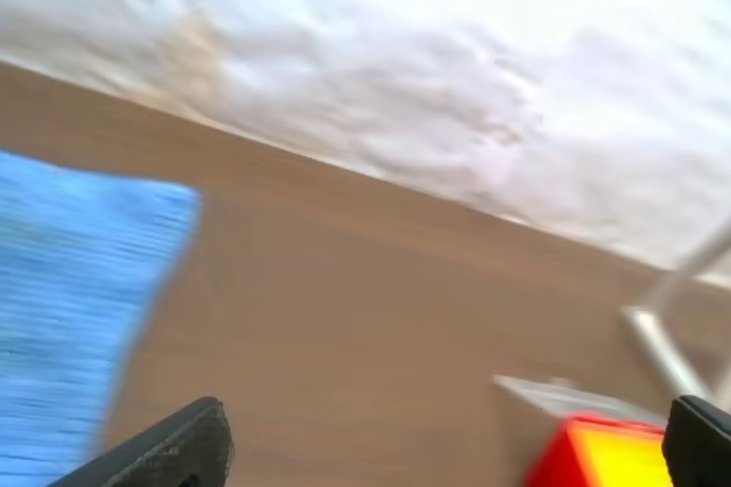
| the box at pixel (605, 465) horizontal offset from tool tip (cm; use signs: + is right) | 9 |
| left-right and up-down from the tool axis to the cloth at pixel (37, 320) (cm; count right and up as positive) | -23, -8 |
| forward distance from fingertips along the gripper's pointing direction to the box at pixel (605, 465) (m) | 0.12 |
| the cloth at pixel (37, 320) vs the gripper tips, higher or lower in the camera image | higher |
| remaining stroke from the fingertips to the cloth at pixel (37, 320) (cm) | 14 |
